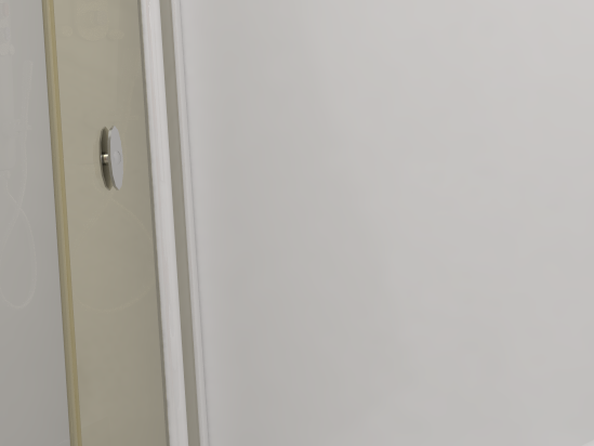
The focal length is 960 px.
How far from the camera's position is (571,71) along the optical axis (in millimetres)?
1782

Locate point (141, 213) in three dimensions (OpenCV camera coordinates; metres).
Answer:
(-0.28, -0.02, 1.72)

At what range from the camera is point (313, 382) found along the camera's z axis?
197 cm

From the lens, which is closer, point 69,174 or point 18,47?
point 69,174

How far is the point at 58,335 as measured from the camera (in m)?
2.12

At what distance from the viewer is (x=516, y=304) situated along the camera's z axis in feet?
6.06

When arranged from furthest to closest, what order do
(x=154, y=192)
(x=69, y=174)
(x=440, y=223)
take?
(x=440, y=223) > (x=154, y=192) > (x=69, y=174)

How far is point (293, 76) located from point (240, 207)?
0.96ft

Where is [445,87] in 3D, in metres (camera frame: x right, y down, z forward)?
(0.28, -0.26, 1.85)

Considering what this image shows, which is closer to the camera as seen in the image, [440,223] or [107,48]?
[107,48]

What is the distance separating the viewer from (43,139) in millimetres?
2092

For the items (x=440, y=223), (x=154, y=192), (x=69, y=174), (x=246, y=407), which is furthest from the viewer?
(x=246, y=407)

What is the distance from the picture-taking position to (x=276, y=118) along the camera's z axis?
1.95 m

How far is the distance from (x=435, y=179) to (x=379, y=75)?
0.75 feet

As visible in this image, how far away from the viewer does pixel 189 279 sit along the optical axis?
197cm

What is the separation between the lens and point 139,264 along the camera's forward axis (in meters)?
1.70

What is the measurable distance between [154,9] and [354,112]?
17.5 inches

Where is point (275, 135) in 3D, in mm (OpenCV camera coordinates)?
(-44, -178, 1952)

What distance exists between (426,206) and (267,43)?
0.46 m

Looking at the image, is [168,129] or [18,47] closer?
[168,129]

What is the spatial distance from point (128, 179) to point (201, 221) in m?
0.36

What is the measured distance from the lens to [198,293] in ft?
6.63

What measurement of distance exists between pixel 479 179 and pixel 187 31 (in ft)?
2.20
